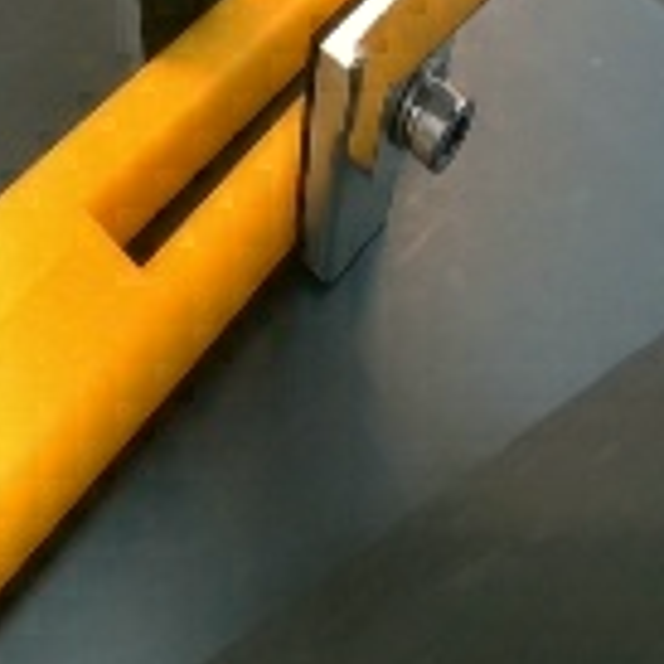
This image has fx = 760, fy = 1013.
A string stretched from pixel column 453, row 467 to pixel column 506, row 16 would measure 8.7 centimeters.
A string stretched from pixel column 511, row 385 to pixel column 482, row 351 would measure 0.6 centimeters.
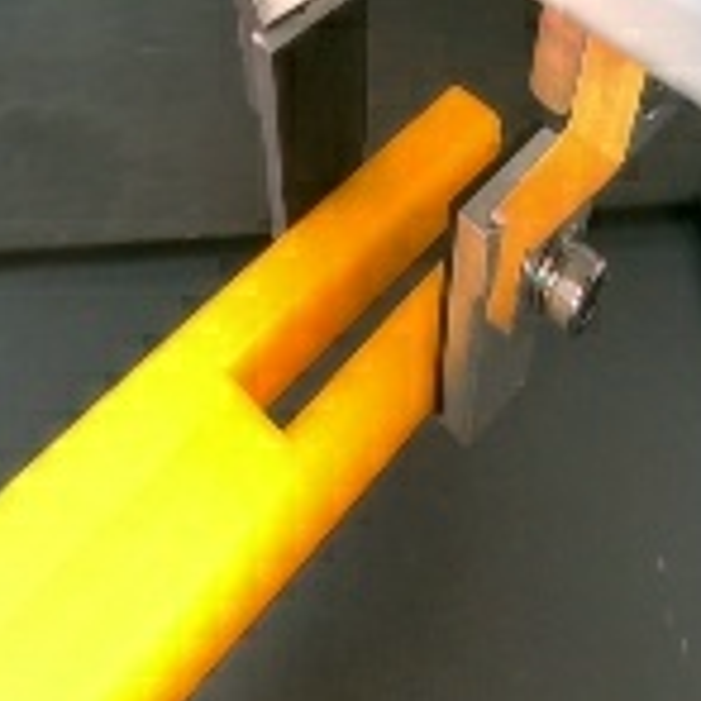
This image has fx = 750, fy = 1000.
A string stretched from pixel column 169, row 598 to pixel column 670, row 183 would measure 24.7 centimeters.
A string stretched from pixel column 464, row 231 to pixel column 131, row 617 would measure 6.7 centimeters.
